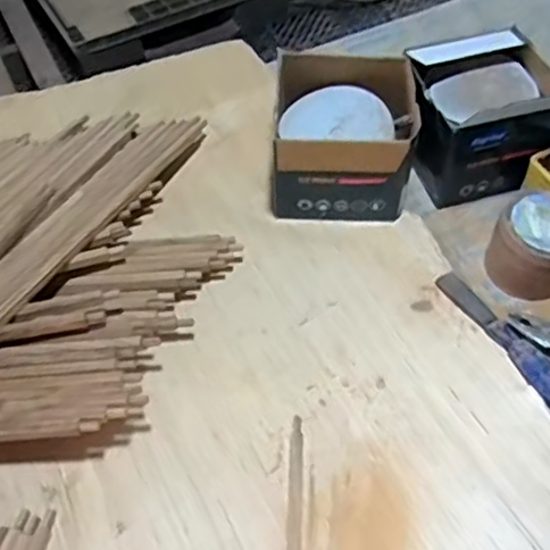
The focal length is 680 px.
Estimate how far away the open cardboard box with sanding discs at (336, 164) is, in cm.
71.9
